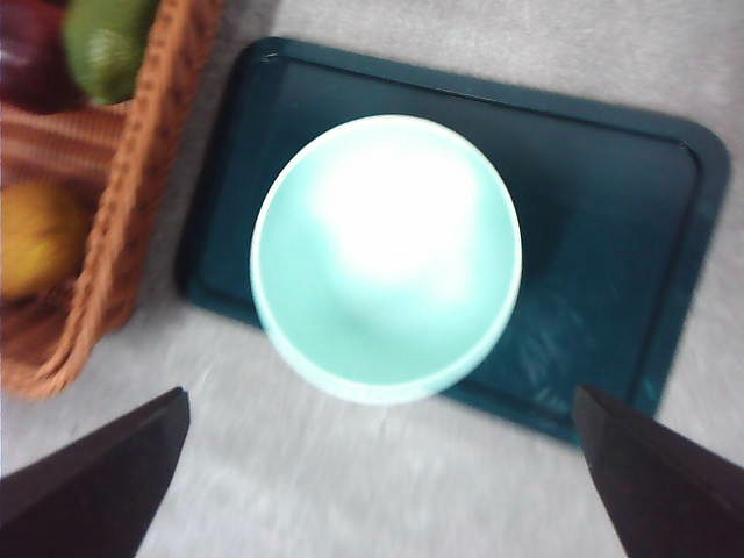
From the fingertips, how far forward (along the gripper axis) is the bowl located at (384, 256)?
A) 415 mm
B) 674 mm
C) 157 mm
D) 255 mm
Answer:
C
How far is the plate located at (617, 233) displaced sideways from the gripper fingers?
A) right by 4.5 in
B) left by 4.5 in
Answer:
A
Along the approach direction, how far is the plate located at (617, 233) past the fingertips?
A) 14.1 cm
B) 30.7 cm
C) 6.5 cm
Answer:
A
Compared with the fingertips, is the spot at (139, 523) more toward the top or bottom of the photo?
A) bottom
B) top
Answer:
A
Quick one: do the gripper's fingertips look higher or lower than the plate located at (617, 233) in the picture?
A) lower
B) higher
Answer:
A
